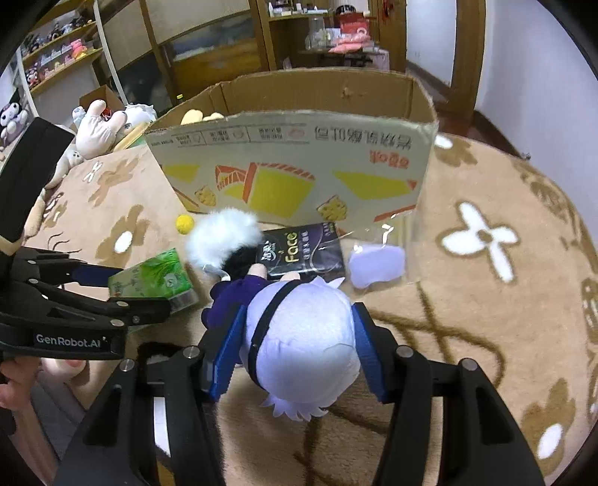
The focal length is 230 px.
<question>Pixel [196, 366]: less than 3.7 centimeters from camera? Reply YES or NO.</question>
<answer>NO</answer>
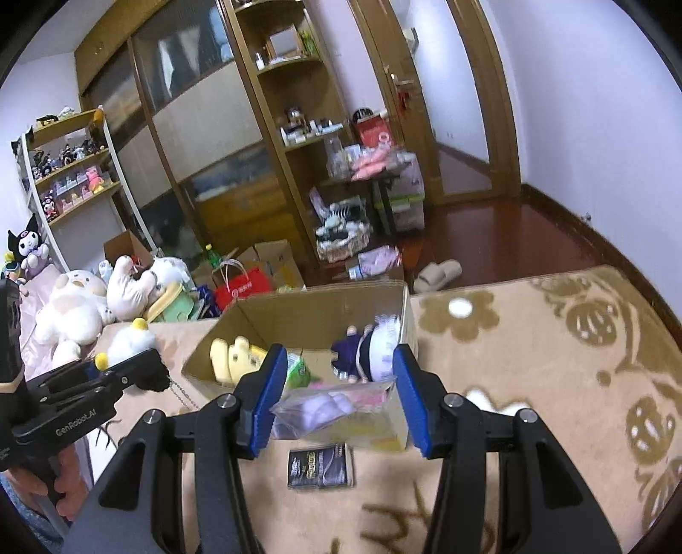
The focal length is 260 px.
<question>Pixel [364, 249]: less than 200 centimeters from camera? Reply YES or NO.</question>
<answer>YES</answer>
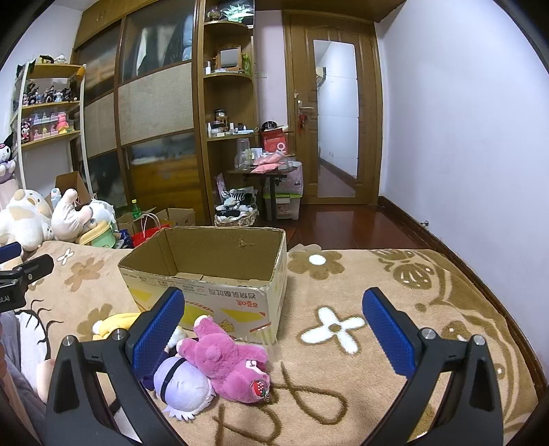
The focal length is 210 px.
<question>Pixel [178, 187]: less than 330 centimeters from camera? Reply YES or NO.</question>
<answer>YES</answer>
